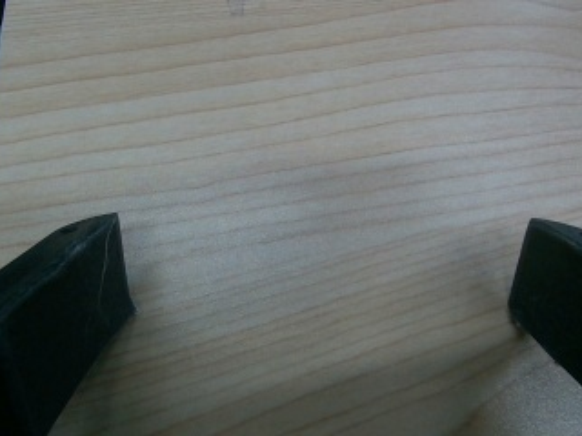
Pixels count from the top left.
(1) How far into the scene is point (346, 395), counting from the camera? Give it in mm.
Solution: 90 millimetres, roughly.
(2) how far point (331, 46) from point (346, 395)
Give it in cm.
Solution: 10.7 centimetres
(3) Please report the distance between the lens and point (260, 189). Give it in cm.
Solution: Looks like 11.0 centimetres.
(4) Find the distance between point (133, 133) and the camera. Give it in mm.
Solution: I'd estimate 117 millimetres.
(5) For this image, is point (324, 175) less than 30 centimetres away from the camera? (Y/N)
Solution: Y.
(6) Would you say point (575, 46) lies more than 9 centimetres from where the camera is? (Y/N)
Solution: Y.
